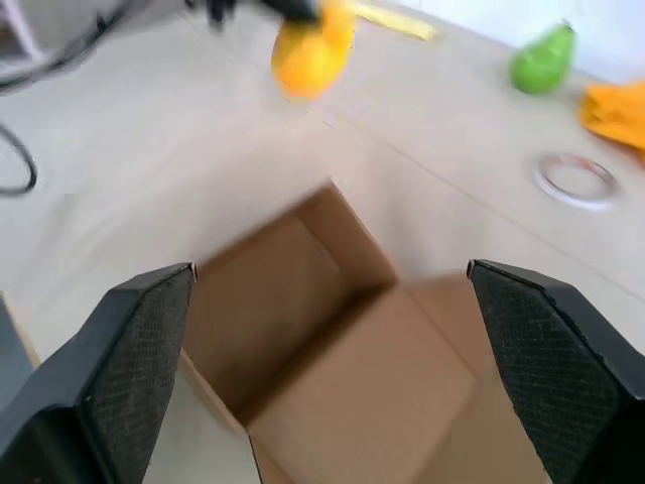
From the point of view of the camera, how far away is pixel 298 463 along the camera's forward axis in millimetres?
223

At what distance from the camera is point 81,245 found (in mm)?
360

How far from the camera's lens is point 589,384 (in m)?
0.061

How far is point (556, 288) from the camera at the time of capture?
2.96 inches

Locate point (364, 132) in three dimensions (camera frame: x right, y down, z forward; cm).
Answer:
(6.0, -13.7, 49.8)

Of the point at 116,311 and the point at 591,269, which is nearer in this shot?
the point at 116,311

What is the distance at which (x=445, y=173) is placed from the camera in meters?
0.454

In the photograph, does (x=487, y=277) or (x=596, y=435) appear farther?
(x=487, y=277)

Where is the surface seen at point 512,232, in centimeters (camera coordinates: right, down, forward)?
(19.8, -0.9, 39.8)

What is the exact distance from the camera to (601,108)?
524 mm

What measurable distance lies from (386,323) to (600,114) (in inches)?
18.64

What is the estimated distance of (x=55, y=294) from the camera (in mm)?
326

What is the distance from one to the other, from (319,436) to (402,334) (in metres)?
0.082

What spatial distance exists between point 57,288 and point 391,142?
381 millimetres

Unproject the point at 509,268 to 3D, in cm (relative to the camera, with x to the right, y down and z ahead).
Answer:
(4.4, 0.6, 9.1)

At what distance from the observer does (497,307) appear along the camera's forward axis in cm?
9.0

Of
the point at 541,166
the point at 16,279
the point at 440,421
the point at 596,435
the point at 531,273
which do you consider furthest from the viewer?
the point at 541,166

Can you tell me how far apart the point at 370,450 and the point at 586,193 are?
388 millimetres

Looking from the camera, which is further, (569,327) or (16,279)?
(16,279)

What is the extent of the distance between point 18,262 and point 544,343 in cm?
41.0

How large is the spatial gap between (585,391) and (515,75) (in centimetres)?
62.9

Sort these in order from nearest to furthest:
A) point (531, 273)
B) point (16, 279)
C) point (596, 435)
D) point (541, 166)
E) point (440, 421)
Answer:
point (596, 435) → point (531, 273) → point (440, 421) → point (16, 279) → point (541, 166)

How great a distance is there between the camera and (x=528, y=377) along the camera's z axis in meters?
0.077
